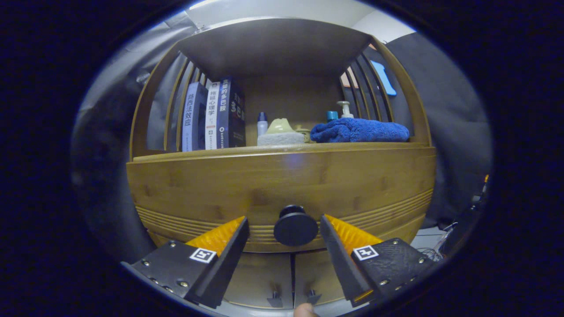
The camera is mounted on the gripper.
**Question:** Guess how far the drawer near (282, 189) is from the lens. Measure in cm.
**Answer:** It's roughly 14.3 centimeters from the lens.

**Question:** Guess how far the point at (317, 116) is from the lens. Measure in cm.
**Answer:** 51.5 centimeters or so.

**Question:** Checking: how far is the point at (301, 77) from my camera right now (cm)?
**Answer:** Looks like 50.5 centimeters.

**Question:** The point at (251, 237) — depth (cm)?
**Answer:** Close to 14.8 centimeters.

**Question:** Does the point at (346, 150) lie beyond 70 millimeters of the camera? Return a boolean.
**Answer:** true

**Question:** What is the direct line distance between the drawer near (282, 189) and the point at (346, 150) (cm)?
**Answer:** Approximately 8.3 centimeters.

